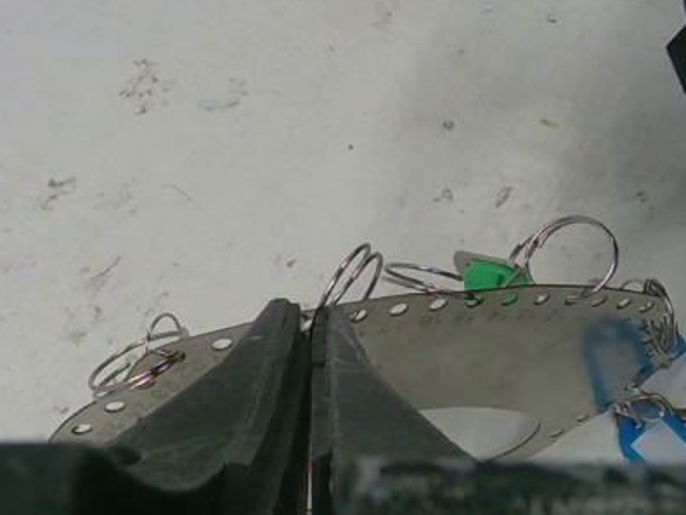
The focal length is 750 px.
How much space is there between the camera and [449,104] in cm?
34.0

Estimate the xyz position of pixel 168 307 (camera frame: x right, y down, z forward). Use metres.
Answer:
(-0.073, 0.021, 0.315)

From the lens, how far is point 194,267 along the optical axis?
322 millimetres

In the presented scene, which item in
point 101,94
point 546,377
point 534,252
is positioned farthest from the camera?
point 101,94

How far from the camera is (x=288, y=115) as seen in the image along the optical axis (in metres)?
0.355

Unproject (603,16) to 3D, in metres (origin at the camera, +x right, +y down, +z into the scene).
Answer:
(0.123, -0.113, 0.349)

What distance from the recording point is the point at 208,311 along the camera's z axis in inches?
12.24

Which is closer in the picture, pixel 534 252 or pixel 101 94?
pixel 534 252

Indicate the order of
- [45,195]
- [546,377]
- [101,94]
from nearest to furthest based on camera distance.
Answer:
[546,377] → [45,195] → [101,94]

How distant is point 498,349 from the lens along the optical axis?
0.193 metres

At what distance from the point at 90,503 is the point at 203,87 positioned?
0.355 m

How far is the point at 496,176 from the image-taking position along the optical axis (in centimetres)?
31.8

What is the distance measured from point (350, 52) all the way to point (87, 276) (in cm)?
16.4

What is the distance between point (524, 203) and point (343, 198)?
0.076 metres

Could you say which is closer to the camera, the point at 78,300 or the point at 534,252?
the point at 534,252

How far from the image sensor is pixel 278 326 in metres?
0.125

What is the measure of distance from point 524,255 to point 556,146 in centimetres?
5.5

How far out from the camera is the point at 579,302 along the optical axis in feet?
0.642

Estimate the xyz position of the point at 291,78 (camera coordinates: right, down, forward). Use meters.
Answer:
(-0.025, -0.088, 0.365)

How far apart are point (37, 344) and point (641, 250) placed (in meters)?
0.250

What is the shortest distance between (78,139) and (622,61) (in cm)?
26.2

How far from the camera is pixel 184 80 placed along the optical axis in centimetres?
37.8

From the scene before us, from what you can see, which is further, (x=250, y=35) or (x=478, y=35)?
(x=250, y=35)
